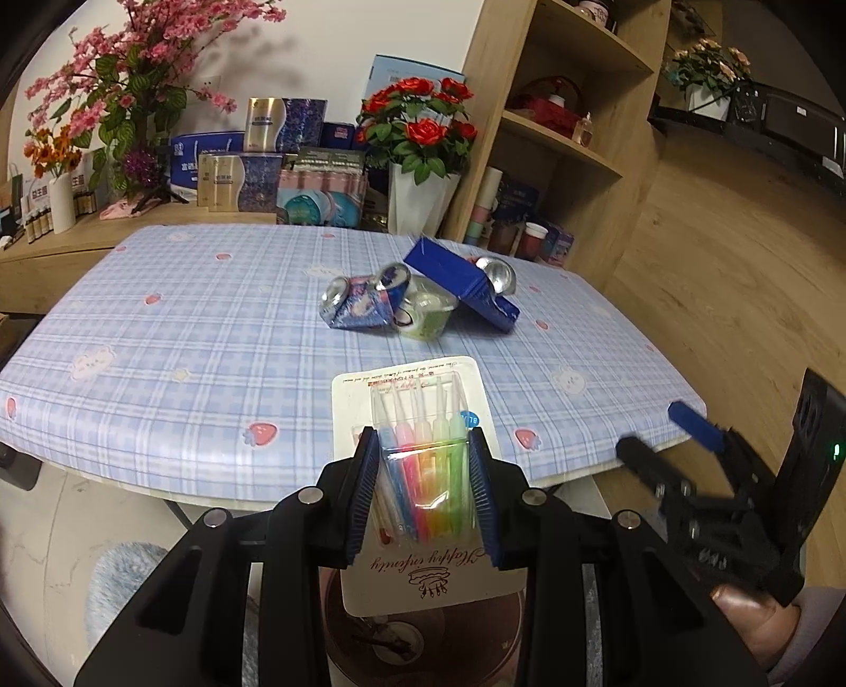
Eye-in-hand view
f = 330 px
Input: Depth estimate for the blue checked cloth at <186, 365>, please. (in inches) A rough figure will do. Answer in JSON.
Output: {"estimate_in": 11}
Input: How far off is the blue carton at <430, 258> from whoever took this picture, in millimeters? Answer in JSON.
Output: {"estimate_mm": 395}
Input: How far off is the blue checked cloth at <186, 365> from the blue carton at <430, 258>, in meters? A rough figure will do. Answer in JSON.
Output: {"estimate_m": 0.31}
